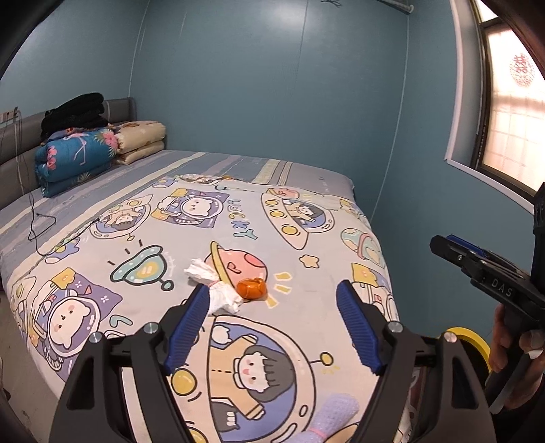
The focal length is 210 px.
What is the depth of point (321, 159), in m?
1.617
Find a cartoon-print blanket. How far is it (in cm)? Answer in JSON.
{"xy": [307, 245], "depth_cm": 57.3}
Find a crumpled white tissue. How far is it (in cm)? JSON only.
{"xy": [218, 290], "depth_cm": 40.0}
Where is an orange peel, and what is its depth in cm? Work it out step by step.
Pixel: (251, 289)
Edge pixels: (236, 291), (266, 287)
Size in pixels = sqrt((266 - 236)**2 + (291 - 287)**2) = 30 px
Physical size ~ 6.1 cm
Depth = focal length * physical size / size in pixels = 210 * 6.1 / 30 = 42.7 cm
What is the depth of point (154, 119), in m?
1.706
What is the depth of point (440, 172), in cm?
73.6
